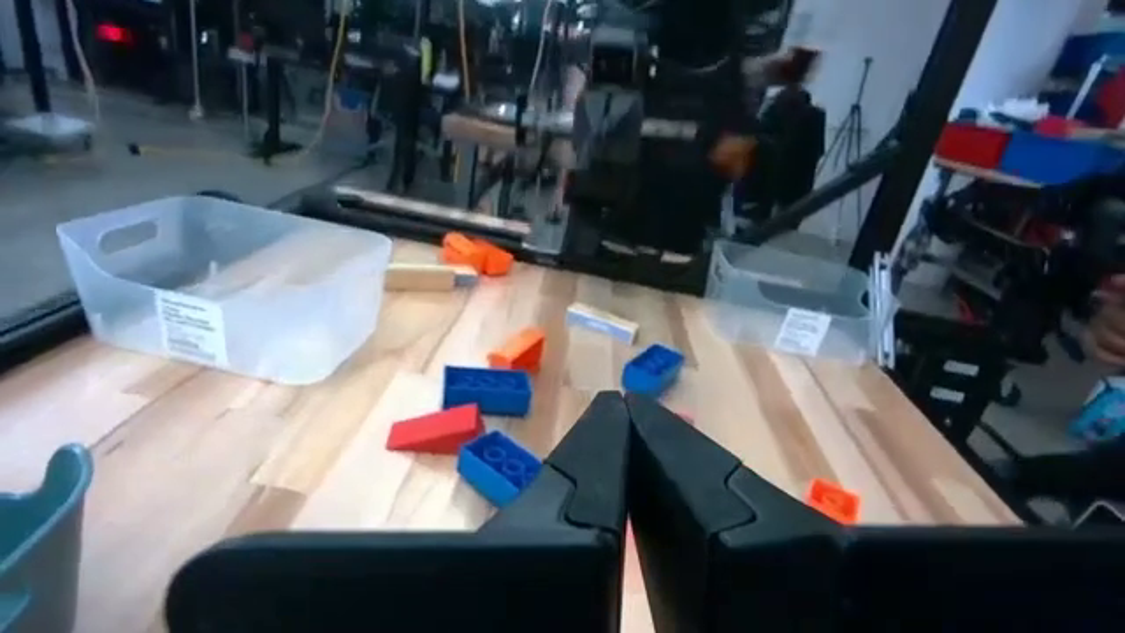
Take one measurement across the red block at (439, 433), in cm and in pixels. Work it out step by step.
Actual span ≈ 6.3 cm
Opposite edges: (387, 447), (482, 422)
Apparent span = √((482 - 387)² + (447 - 422)²) = 98 px
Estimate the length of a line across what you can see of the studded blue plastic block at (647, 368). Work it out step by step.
Actual span ≈ 4.4 cm
Opposite edges: (629, 361), (674, 380)
Apparent span = √((674 - 629)² + (380 - 361)²) = 49 px
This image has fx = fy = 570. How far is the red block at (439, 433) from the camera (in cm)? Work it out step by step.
Distance = focal length · actual span / apparent span = 570 · 6.3 / 98 = 36.6 cm
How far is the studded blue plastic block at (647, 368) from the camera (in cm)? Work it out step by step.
Distance = focal length · actual span / apparent span = 570 · 4.4 / 49 = 51.2 cm
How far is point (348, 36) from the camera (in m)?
3.702
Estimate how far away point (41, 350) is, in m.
0.388
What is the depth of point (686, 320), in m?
0.671
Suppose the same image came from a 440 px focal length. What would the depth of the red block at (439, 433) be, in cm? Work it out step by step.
Distance = focal length · actual span / apparent span = 440 · 6.3 / 98 = 28.3 cm
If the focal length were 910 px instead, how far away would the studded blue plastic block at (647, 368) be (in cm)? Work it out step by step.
Distance = focal length · actual span / apparent span = 910 · 4.4 / 49 = 81.7 cm
